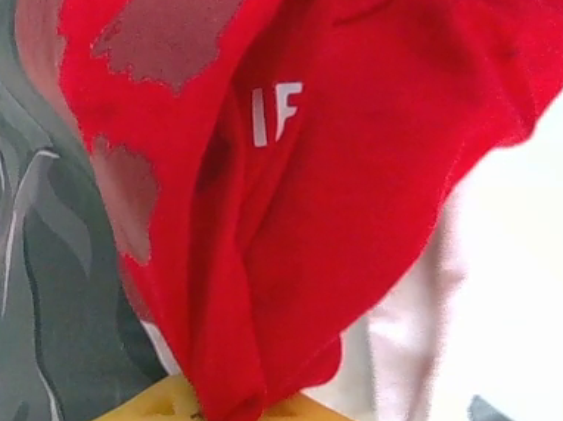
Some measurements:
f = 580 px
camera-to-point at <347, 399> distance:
25.9 cm
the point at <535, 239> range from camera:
19.6 cm
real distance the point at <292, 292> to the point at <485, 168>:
13.5 cm
